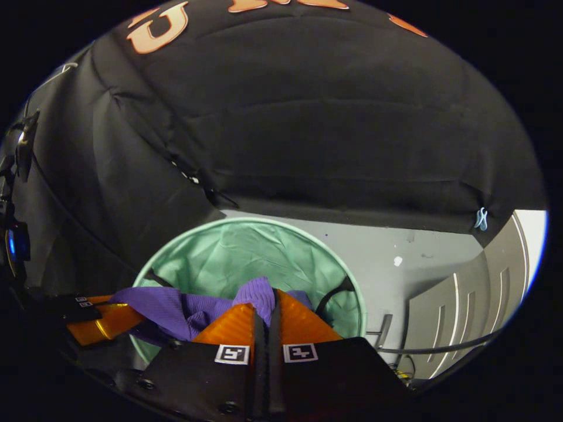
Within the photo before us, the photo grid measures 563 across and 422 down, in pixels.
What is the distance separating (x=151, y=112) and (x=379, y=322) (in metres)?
1.66

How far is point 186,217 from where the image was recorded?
836 millimetres

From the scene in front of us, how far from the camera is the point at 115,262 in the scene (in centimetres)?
49.7

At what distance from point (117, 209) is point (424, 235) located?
5.576 feet

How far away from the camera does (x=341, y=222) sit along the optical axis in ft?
4.12

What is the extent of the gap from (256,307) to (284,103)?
2.297 ft

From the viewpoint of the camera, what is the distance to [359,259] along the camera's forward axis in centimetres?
107.1

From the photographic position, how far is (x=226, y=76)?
0.48m

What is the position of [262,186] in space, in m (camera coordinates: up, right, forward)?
(0.158, -0.107, 1.065)

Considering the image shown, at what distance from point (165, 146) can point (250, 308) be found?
37.83 inches

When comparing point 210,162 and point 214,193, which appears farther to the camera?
point 214,193

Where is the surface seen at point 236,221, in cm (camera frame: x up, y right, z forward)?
(-2.2, -8.7, 35.6)

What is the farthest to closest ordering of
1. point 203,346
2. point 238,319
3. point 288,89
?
1. point 288,89
2. point 238,319
3. point 203,346

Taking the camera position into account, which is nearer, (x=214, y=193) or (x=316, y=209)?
(x=214, y=193)

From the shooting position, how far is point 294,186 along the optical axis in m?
1.02

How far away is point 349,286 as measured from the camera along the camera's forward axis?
0.29 m

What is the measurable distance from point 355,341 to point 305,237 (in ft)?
0.87

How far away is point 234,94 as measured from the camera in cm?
56.0

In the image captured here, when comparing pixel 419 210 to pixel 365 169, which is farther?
pixel 419 210

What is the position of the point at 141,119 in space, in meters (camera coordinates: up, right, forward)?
(0.496, -0.630, 0.592)

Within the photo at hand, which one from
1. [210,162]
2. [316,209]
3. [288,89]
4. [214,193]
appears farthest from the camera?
[316,209]

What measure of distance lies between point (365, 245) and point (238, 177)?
91.3 centimetres

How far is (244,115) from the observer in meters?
0.65
